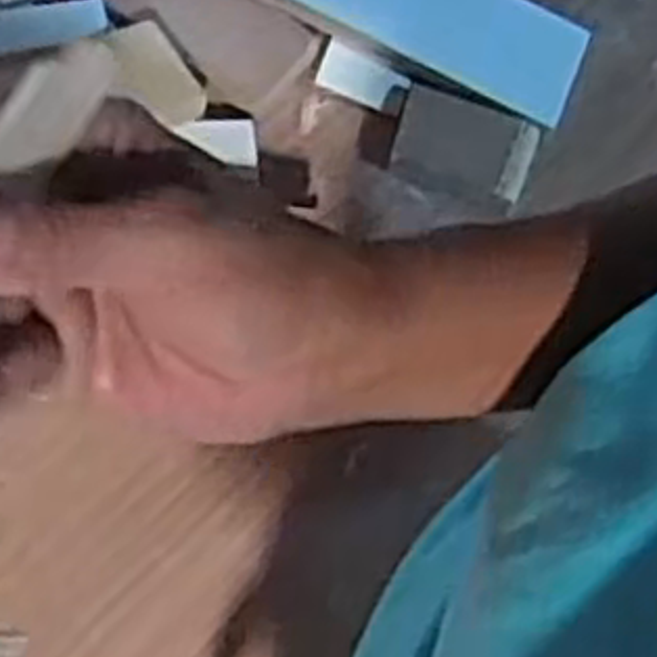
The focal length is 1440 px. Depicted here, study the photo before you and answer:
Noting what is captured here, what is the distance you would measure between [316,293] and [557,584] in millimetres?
85

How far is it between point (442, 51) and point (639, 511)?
41.6cm

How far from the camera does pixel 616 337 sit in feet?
1.19

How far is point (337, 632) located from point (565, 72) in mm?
291

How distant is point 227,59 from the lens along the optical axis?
69.7cm

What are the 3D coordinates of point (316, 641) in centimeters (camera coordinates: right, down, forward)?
(-0.4, 12.7, 61.2)

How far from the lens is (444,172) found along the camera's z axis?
0.69 metres

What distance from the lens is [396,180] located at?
2.270 ft

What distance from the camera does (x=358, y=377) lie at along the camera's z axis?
1.147 feet

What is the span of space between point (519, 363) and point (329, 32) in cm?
35.1

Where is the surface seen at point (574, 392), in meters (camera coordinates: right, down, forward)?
(0.061, 0.015, 0.360)

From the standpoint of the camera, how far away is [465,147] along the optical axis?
695mm

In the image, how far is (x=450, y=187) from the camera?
2.275ft

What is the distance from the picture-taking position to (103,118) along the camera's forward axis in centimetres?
31.9

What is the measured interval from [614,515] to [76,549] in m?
0.34

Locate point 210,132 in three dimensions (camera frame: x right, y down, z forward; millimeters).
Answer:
(-56, -93, 681)

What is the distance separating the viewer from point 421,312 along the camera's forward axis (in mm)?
359
